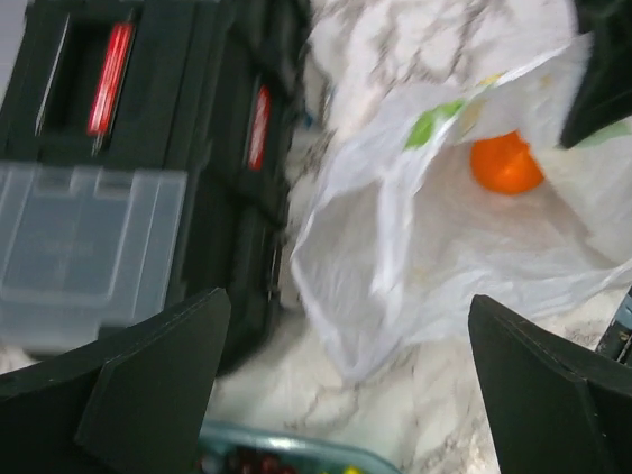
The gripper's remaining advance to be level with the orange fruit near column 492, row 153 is 0.289 m.
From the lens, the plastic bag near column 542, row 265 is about 0.461 m away.
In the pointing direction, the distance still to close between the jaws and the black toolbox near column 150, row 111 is 0.198 m.
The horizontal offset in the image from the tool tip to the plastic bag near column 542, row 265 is 0.196 m to the right.
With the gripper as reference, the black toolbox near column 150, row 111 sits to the left.
